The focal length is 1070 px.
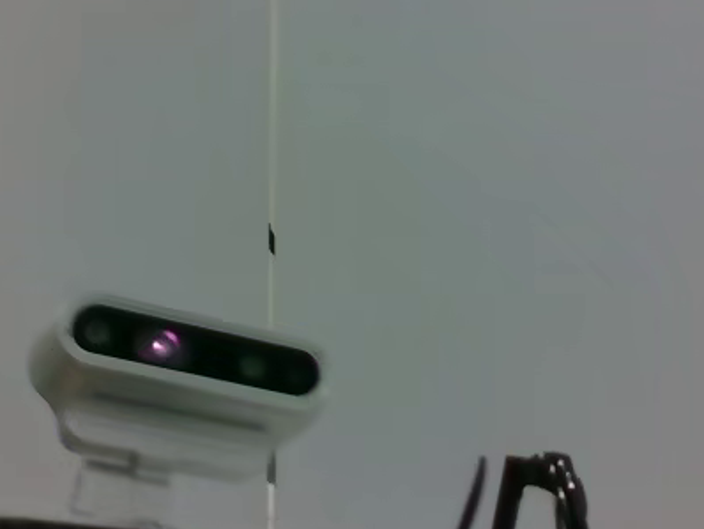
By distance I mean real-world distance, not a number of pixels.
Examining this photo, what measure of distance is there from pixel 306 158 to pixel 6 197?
0.645 feet

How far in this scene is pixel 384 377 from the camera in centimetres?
71.9

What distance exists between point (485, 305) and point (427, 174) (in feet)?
0.31

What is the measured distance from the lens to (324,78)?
2.307 feet

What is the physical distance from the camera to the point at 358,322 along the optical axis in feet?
2.35

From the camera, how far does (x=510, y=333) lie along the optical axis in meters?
0.72

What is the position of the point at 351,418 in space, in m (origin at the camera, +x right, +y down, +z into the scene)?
(-0.001, 0.104, 0.720)

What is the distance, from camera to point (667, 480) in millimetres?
712

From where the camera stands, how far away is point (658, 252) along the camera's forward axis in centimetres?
71.0

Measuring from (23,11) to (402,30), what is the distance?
24.3 centimetres

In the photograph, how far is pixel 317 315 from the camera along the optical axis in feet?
2.34

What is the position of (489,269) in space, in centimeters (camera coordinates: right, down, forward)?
(9.1, 0.4, 71.7)

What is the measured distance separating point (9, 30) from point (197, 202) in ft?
0.53

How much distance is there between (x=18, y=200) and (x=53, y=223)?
0.03 m

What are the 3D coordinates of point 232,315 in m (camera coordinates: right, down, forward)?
(-0.078, 0.034, 0.700)

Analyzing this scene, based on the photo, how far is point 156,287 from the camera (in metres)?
0.71

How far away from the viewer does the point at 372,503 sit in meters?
0.73
